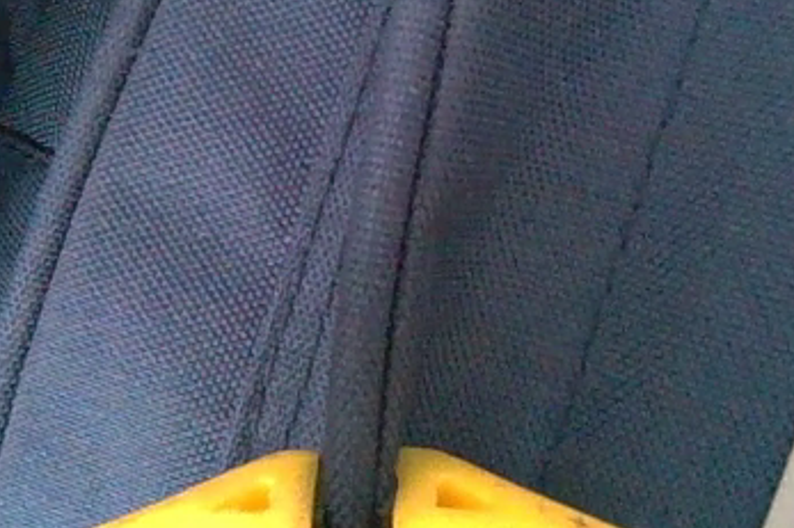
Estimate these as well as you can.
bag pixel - column 646, row 58
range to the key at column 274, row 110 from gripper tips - Not in frame
